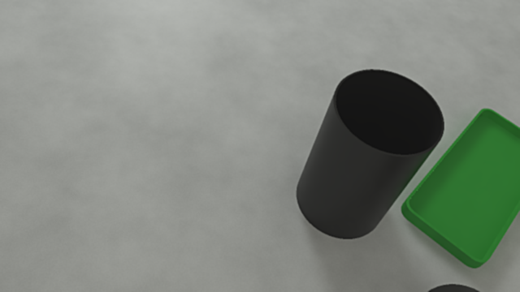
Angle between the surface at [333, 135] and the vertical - 0°
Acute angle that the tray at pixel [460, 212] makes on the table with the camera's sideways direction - 48°
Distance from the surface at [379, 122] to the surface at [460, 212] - 0.108 metres
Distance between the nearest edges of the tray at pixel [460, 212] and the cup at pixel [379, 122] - 0.015 metres
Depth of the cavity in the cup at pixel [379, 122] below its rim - 0.106 metres
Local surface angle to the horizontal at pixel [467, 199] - 0°
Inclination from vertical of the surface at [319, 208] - 0°
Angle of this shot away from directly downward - 38°
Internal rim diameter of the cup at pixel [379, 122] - 0.068 metres
